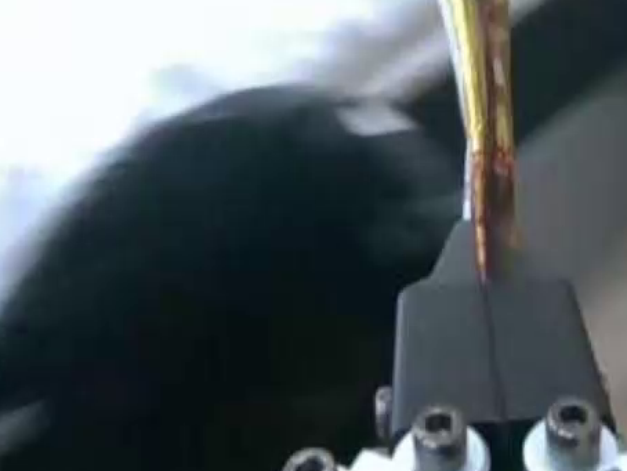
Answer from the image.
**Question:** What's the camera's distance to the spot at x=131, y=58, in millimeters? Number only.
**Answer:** 602

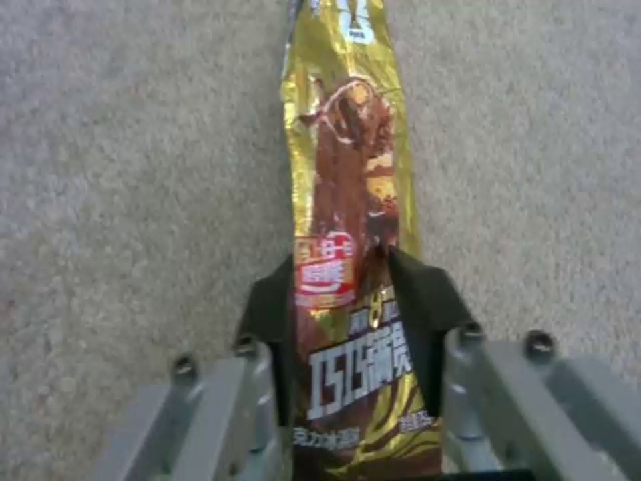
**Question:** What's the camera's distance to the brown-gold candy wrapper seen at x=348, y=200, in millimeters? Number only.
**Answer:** 125

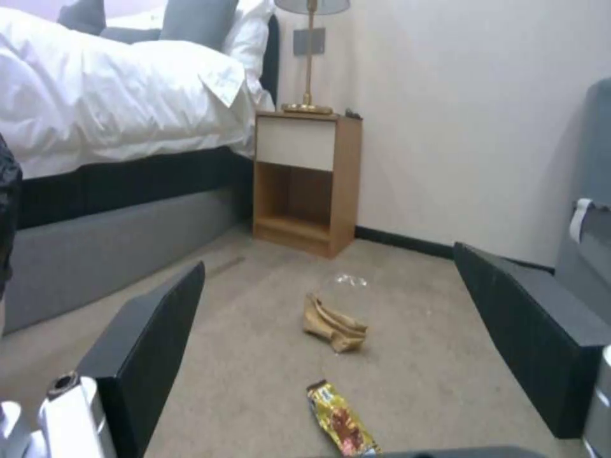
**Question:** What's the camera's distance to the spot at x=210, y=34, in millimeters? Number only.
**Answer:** 1381

